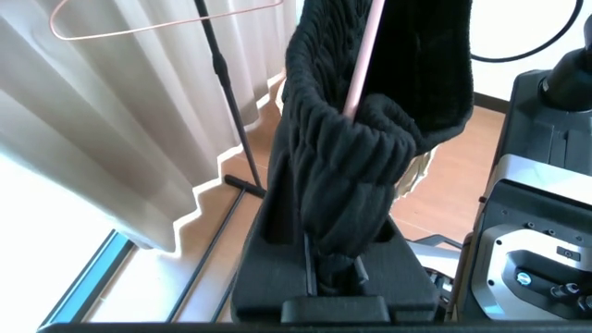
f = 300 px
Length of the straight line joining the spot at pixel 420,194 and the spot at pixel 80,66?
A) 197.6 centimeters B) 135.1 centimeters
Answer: B
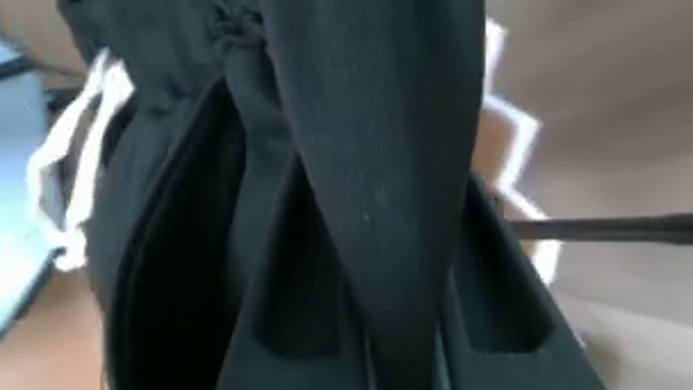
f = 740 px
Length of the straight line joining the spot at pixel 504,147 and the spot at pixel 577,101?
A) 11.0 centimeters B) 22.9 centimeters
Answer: B
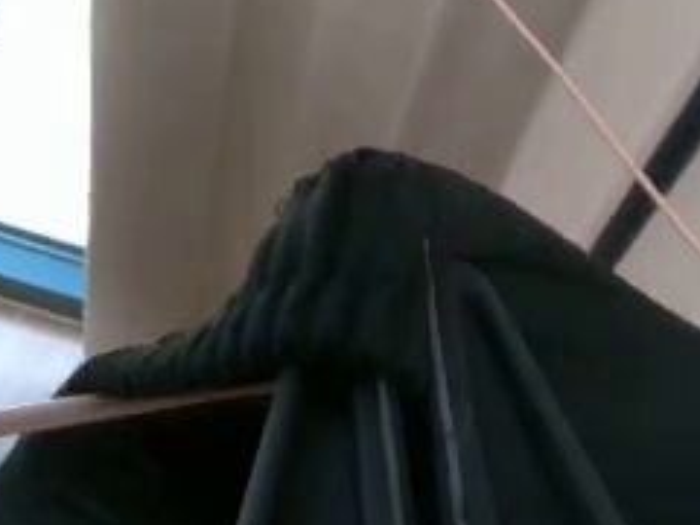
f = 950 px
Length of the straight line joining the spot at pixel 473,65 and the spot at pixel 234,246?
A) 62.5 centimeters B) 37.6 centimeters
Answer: B
